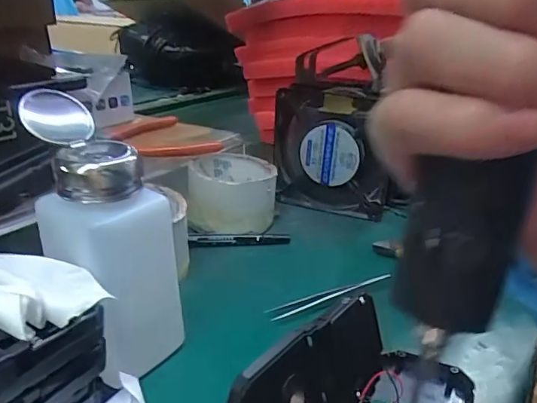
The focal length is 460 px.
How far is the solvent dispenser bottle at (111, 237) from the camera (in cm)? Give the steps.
Endpoints: (39, 88), (169, 357)
Actual size ~ 15.7 cm
Apparent size = sqrt((169 - 39)**2 + (357 - 88)**2) = 299 px
Distance from the camera = focal length * actual size / apparent size = 460 * 15.7 / 299 = 24.2 cm
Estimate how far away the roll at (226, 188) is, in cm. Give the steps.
Endpoints: (187, 193), (275, 193)
Actual size ~ 8.5 cm
Apparent size = 275 - 187 = 88 px
Distance from the camera = focal length * actual size / apparent size = 460 * 8.5 / 88 = 44.4 cm
